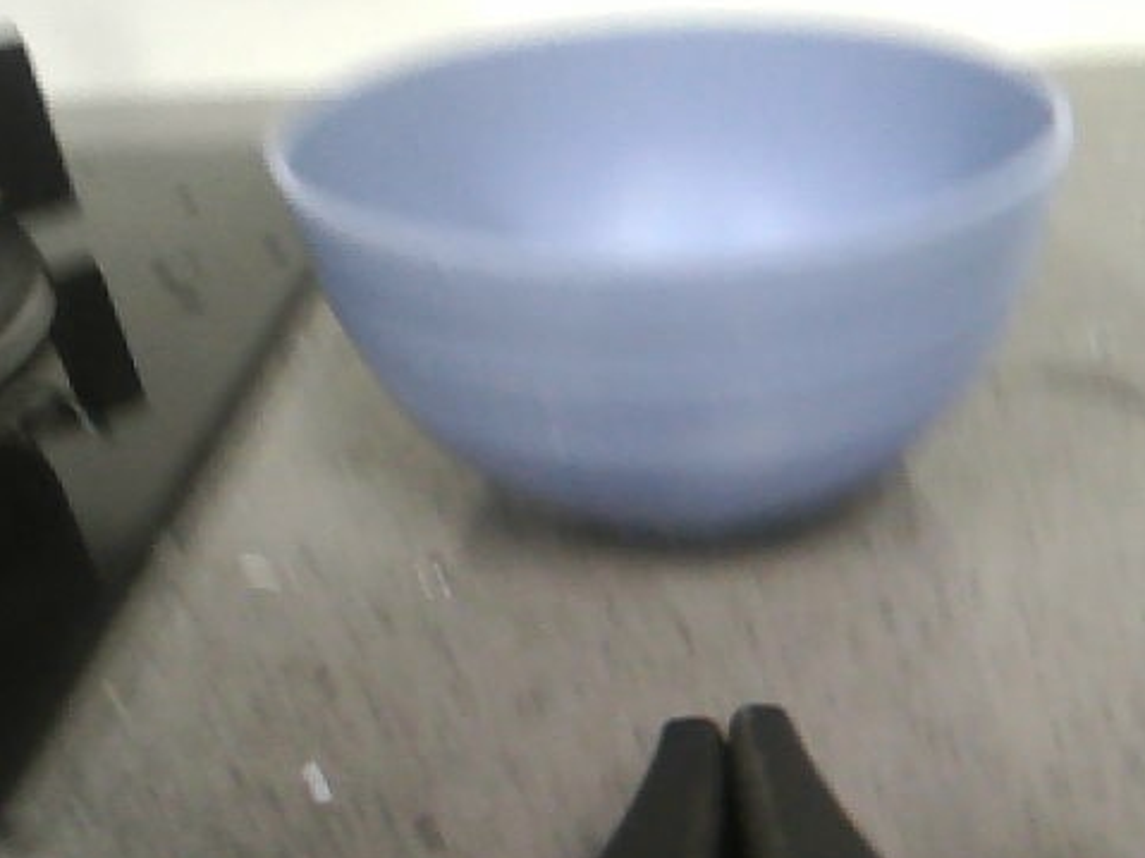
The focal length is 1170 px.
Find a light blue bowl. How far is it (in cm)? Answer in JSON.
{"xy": [672, 273], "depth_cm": 16.6}
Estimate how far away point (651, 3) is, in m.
0.533
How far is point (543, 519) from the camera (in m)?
0.248
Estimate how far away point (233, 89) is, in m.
0.533
